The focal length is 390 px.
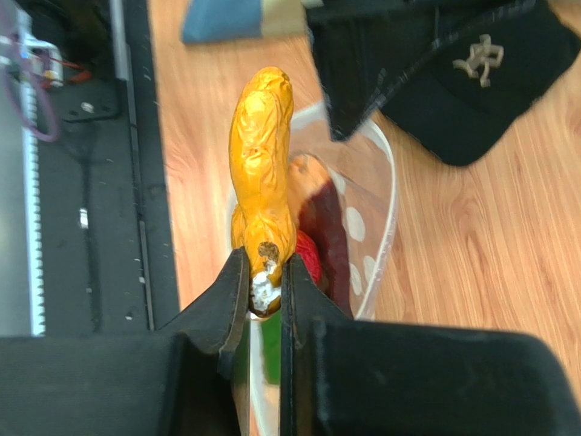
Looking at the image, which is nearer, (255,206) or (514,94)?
(255,206)

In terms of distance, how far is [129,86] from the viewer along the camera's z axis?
0.490 meters

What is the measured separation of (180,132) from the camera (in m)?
0.484

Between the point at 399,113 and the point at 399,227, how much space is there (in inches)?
5.51

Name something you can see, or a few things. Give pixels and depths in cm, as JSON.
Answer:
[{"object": "black cap", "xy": [472, 67], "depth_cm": 45.8}]

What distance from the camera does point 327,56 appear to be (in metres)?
0.216

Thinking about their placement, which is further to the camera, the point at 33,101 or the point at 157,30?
the point at 157,30

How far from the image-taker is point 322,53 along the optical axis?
8.47 inches

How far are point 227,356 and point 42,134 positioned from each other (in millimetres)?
510

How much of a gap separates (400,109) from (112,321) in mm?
425

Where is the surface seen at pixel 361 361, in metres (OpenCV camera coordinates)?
(0.006, 0.013, 0.035)

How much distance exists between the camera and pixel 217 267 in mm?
460

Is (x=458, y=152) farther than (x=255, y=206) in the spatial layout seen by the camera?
Yes

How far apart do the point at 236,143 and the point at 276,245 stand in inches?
1.46

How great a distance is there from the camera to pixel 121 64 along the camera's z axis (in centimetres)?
49.1

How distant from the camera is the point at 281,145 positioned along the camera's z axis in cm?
13.5

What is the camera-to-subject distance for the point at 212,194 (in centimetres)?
47.4

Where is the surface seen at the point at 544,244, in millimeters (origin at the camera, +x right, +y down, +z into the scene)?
(314, 33, 503)
